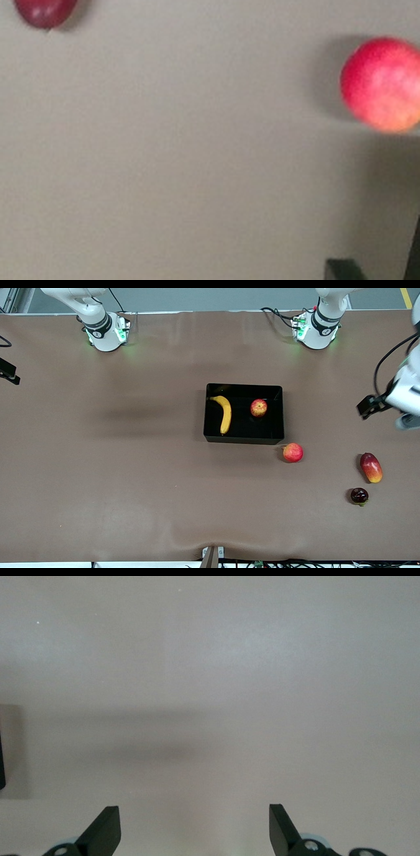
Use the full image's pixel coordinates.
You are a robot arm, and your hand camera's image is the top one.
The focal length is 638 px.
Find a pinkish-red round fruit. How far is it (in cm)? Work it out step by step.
Pixel: (391, 84)
Opposite edges: (392, 38), (392, 133)
Apparent span = 133 - 38 = 95 px
True span ~ 7.7 cm
Distance from the camera = focal length * true span / apparent span = 638 * 7.7 / 95 = 51.7 cm
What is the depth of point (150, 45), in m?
0.597
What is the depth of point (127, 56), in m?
0.602
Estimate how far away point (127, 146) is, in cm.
61.2
